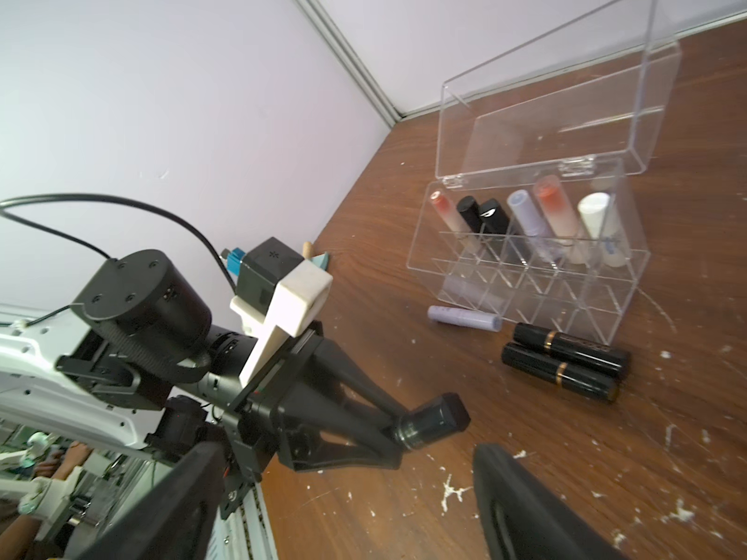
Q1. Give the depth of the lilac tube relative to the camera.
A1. Roughly 0.341 meters.

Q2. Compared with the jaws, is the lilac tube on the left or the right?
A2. Right.

